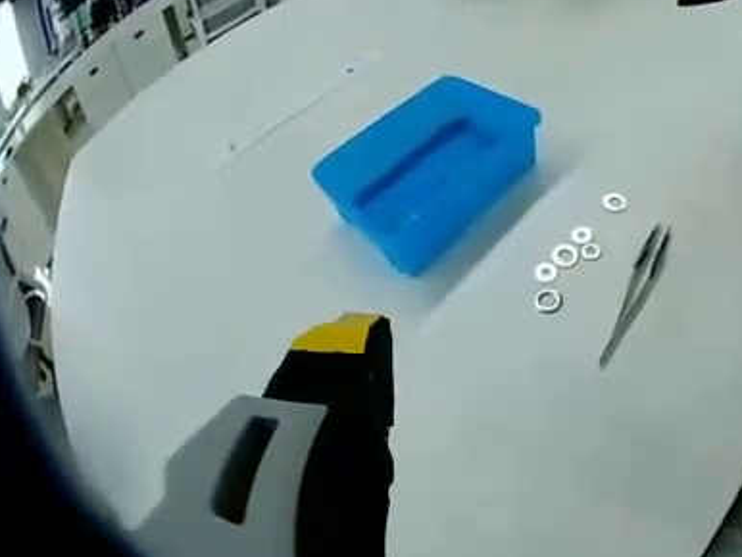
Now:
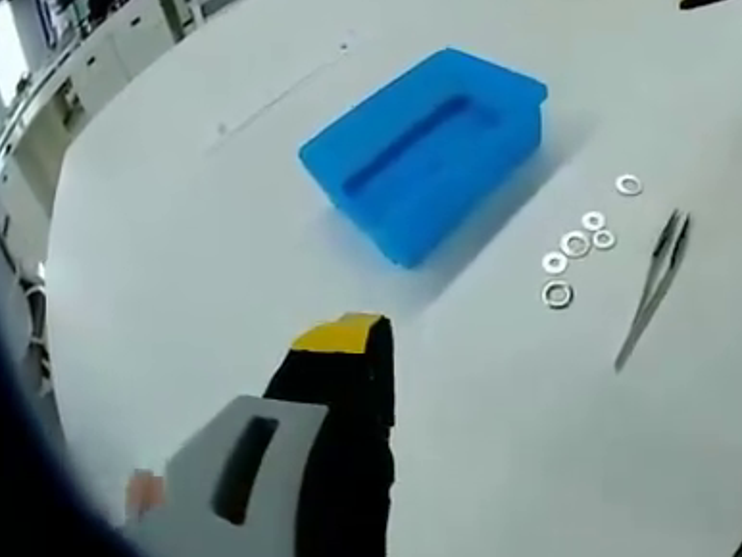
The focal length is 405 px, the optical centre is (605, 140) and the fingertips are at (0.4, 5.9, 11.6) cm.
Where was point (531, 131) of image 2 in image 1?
[526, 152]
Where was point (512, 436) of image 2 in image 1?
[505, 431]
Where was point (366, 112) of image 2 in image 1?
[375, 133]
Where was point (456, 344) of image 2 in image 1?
[456, 345]
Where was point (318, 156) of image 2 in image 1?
[330, 173]
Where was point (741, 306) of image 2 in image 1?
[716, 313]
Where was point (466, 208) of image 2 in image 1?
[466, 222]
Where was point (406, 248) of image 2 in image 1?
[412, 258]
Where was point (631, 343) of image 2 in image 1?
[613, 347]
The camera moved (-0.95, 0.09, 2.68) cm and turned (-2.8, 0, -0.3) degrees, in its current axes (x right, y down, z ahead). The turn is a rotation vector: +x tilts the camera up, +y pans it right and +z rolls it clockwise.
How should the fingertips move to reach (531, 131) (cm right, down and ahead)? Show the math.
Same point in image 1: (526, 152)
Lens distortion: small
Corrected for the turn = (526, 152) rotated by (2.8, 0, 0.3) degrees = (526, 132)
Parallax in x = 526 - 531 = -5 px, too small to triangulate
Depth by eye ≈ 30.6 cm
Right of the camera = (x - centre x) · depth / focal length = (531 - 605) · 30.6 / 405 = -5.6 cm
Down from the camera = (y - centre y) · depth / focal length = (131 - 140) · 30.6 / 405 = -0.7 cm
Offset = (right, down, depth) - fingertips = (-5.6, -0.7, 30.6) - (0.4, 5.9, 11.6) = (-6.0, -6.6, 19.0) cm
Between the fingers? no
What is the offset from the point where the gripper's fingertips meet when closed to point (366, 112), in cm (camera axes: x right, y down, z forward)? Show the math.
Same point in image 1: (375, 133)
Lens distortion: too large to triangulate
Depth by eye ≈ 28.3 cm
Right of the camera ≈ -19.1 cm
Down from the camera ≈ -2.2 cm
Offset = (right, down, depth) - fingertips = (-19.1, -2.2, 28.3) - (0.4, 5.9, 11.6) = (-19.5, -8.1, 16.7) cm
Between the fingers? no
